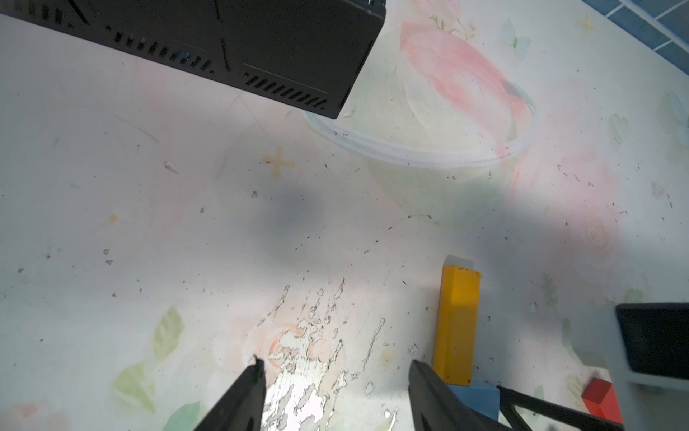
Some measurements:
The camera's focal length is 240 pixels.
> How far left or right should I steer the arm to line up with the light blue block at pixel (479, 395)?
The off-center distance of the light blue block at pixel (479, 395) from the gripper centerline is 117 millimetres to the right.
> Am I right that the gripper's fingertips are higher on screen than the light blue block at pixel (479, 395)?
Yes.
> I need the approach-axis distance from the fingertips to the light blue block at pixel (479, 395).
Along where the gripper points, the separation between its tips and the light blue block at pixel (479, 395) is 56 millimetres.
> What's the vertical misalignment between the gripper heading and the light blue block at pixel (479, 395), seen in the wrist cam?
In the wrist view, the vertical jog that puts the tool tip in line with the light blue block at pixel (479, 395) is 121 millimetres down.
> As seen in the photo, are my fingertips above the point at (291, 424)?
Yes.
